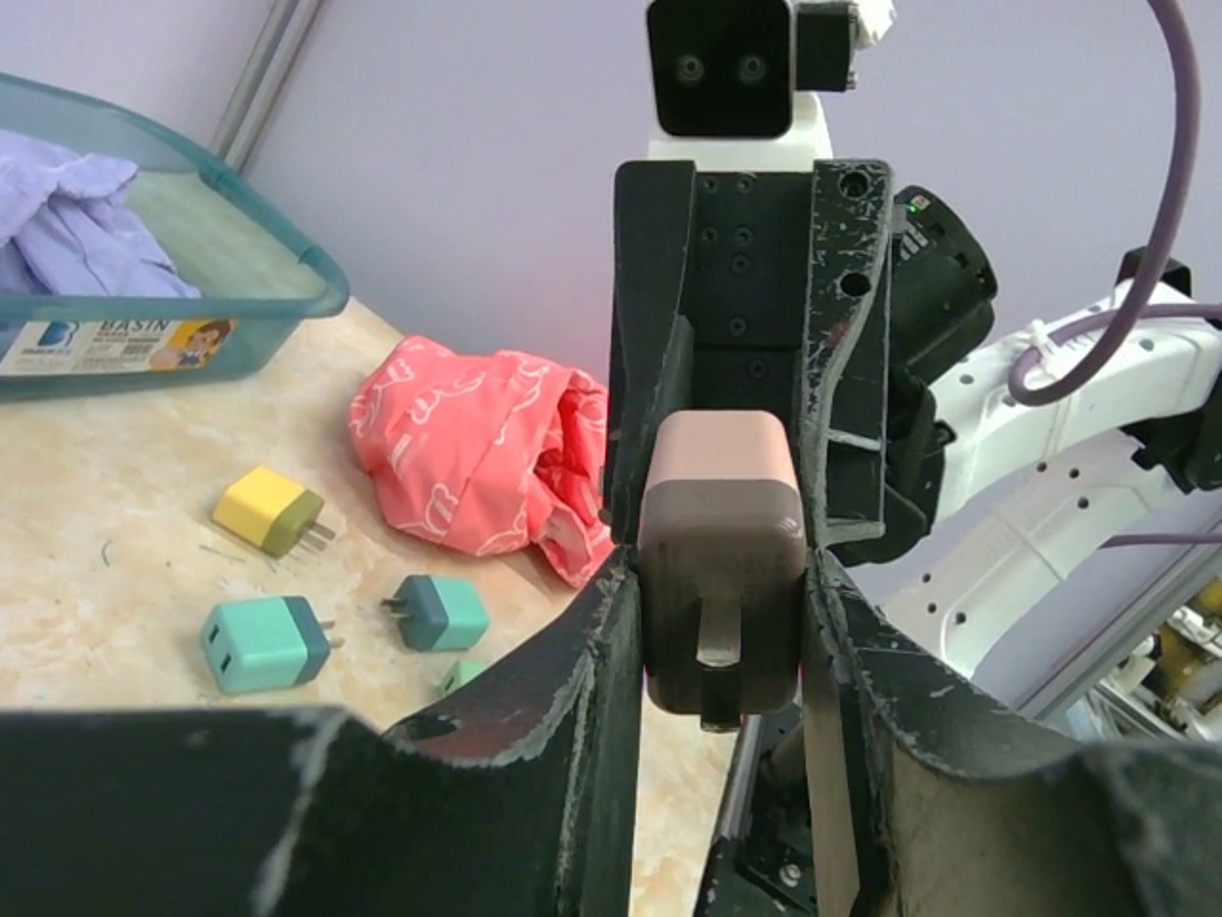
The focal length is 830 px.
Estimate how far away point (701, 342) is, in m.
0.232
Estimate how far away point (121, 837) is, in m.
0.031
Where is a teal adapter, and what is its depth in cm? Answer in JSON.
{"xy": [262, 639], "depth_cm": 39.3}
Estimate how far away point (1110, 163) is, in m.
0.721
